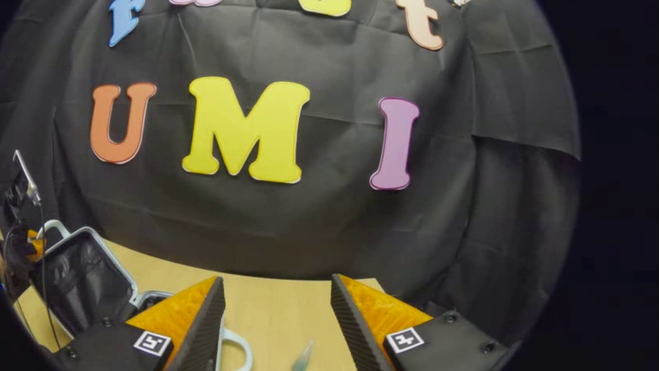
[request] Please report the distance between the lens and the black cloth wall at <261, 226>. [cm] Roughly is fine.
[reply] roughly 75 cm
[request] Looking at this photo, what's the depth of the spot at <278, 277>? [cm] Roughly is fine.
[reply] roughly 81 cm
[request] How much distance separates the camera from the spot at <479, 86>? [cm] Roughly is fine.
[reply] roughly 86 cm
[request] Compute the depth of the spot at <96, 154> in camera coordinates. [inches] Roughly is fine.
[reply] roughly 26 in
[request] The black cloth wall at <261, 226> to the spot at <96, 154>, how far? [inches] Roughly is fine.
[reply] roughly 30 in
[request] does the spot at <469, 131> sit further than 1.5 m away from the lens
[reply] no
